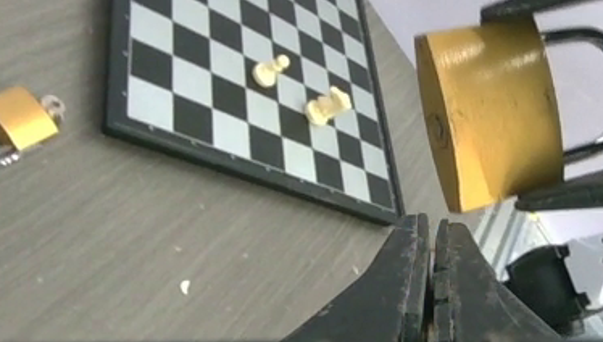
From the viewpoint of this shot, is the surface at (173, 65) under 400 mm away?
No.
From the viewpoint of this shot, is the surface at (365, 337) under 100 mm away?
Yes.
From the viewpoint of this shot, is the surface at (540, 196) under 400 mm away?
Yes.
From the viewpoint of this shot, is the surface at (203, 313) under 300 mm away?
No.
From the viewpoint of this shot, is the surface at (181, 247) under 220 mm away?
No.
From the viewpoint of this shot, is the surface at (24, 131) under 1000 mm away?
Yes.
